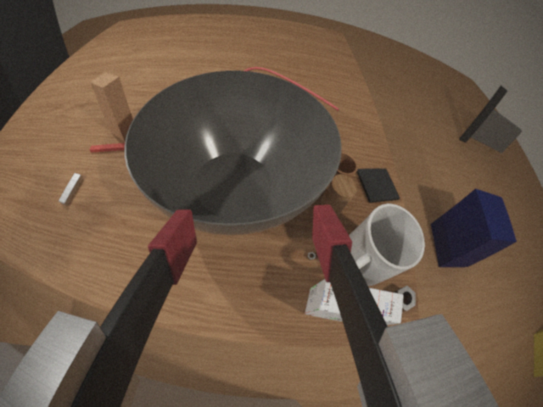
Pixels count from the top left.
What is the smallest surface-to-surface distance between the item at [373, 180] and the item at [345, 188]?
approx. 4.9 cm
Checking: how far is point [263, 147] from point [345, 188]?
approx. 14.3 cm
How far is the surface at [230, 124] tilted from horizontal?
approx. 53°
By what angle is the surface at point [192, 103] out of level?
approx. 69°
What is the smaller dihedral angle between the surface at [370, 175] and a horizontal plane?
approx. 0°
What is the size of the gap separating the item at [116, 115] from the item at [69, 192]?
approx. 10.1 cm
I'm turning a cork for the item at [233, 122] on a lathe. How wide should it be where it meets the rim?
approx. 24.1 cm
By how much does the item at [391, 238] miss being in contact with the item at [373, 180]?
approx. 5.6 cm
